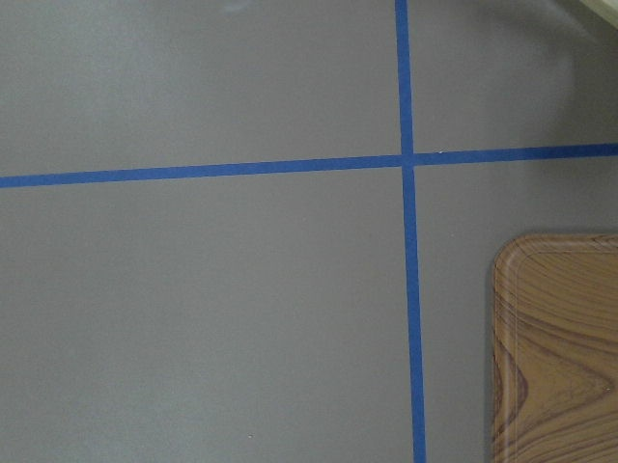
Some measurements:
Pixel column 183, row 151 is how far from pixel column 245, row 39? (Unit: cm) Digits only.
11.1
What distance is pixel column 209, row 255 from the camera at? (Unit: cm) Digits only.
39.0
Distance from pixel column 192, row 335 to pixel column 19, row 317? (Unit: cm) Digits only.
16.5
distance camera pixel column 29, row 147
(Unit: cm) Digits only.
40.7
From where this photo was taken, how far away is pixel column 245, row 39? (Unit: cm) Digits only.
38.7
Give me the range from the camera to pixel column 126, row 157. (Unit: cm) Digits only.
39.8
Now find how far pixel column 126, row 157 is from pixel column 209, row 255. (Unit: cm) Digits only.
11.4
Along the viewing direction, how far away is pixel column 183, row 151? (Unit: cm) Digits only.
39.3
